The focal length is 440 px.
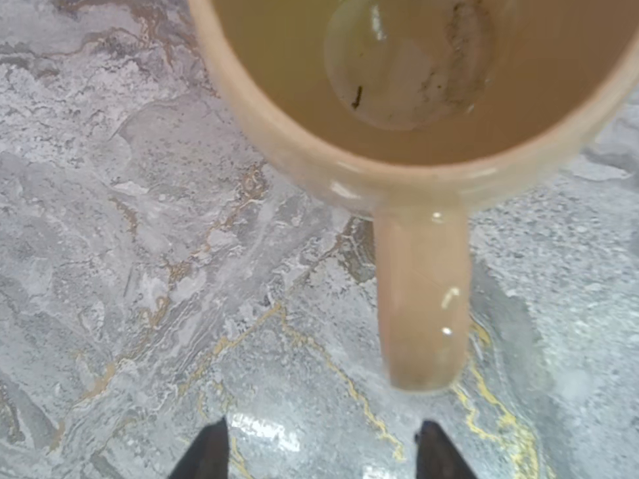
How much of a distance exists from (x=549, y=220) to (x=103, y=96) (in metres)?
0.182

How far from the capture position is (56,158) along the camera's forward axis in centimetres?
18.5

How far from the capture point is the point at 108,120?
18.0 centimetres

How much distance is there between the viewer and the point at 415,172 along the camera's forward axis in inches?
2.97

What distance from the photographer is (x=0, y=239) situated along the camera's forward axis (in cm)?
19.2

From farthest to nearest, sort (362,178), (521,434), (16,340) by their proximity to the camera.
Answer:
(16,340) > (521,434) > (362,178)

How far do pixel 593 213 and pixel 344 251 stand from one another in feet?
0.302

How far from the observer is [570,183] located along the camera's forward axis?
0.161 meters

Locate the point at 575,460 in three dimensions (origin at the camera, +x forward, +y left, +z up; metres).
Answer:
(0.173, -0.095, -0.076)

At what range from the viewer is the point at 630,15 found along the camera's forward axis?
7.1 cm

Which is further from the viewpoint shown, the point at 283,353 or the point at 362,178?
the point at 283,353

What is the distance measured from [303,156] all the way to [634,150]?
0.466 feet

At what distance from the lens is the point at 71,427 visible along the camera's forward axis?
7.79 inches

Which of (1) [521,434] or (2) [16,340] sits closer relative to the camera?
(1) [521,434]

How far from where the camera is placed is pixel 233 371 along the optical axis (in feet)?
0.609

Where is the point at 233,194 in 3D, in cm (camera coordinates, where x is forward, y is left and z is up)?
(17.7, 3.4, 1.8)

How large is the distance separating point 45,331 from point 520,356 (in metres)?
0.194

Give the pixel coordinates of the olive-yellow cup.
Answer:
[434, 10]
